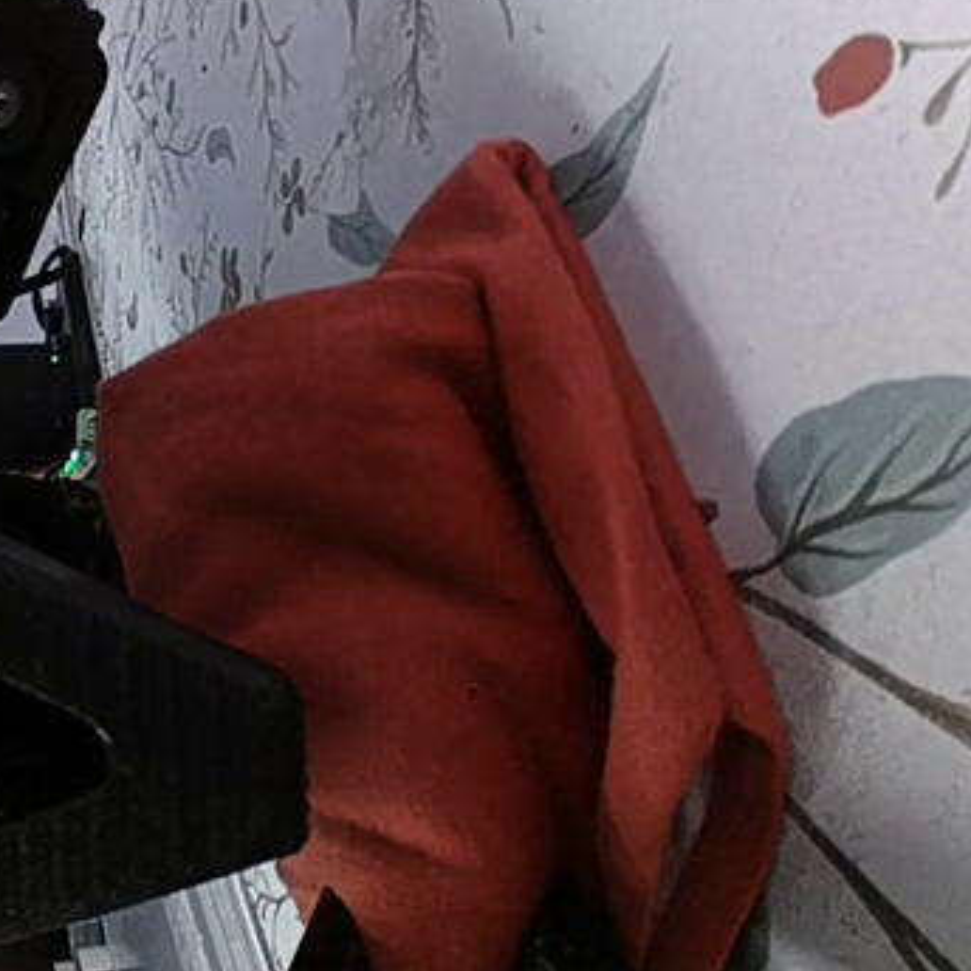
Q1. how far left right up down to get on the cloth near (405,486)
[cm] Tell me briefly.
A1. You'd go 0.4 cm left and 4.3 cm up.

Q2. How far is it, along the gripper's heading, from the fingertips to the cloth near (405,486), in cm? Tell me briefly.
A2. About 1.9 cm, forward only.

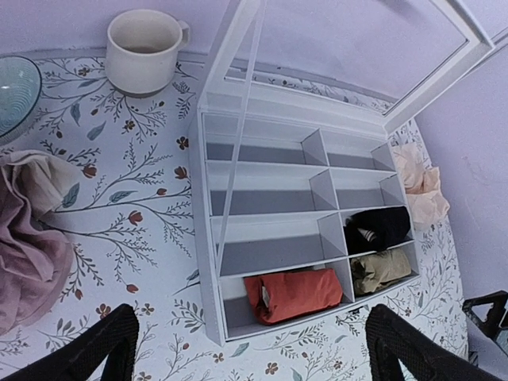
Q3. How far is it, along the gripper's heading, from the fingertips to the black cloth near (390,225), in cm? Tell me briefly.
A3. About 21.6 cm, forward only.

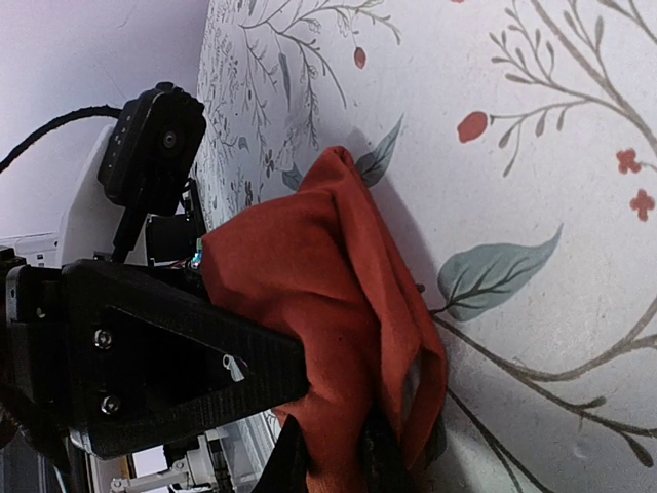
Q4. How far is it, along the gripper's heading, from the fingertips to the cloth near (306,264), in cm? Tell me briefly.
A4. About 1.9 cm, forward only.

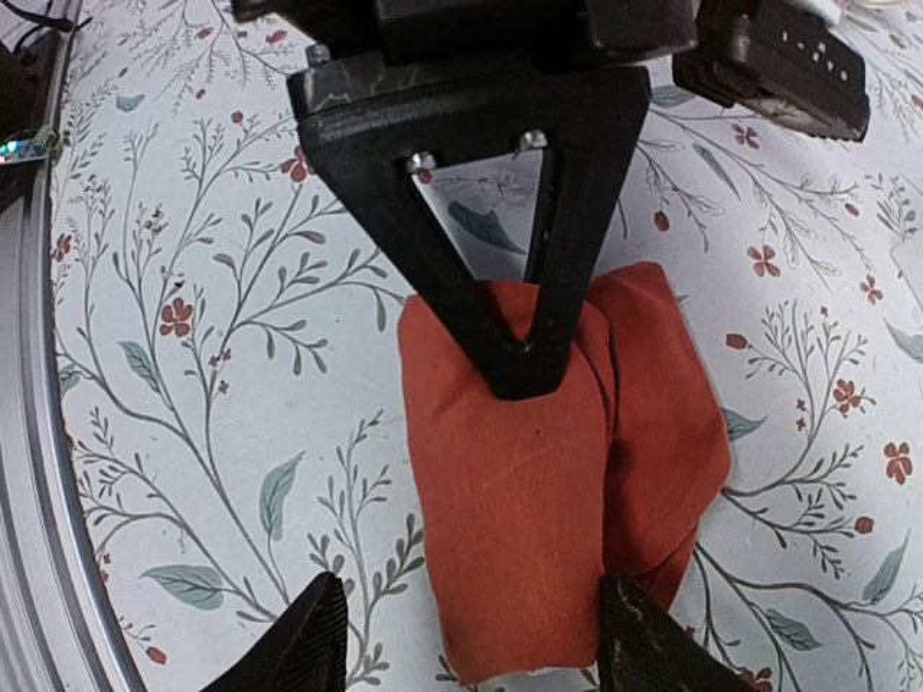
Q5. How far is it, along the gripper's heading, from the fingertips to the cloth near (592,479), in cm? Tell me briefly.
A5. About 2.2 cm, forward only.

